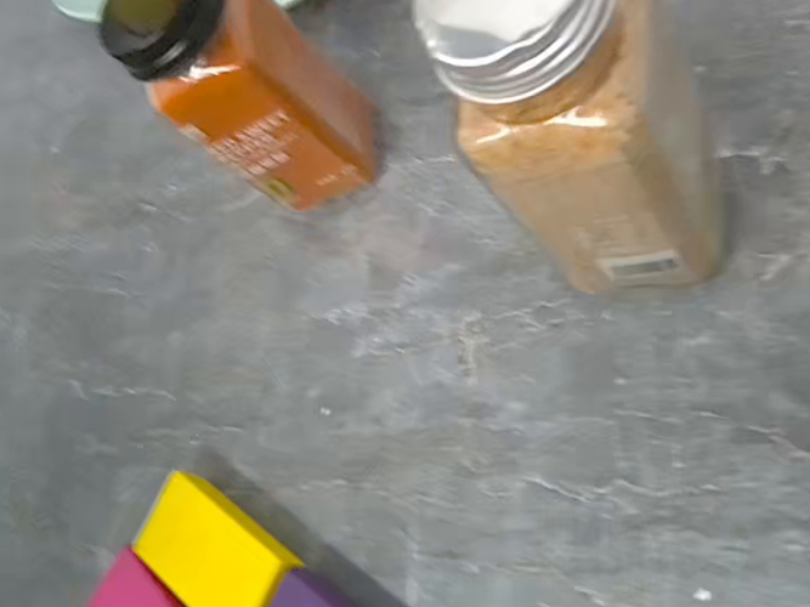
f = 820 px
* **depth reading for the yellow brick near [203, 548]:** 27.7 centimeters.
* **required jaw opening for the yellow brick near [203, 548]:** 3.5 centimeters.
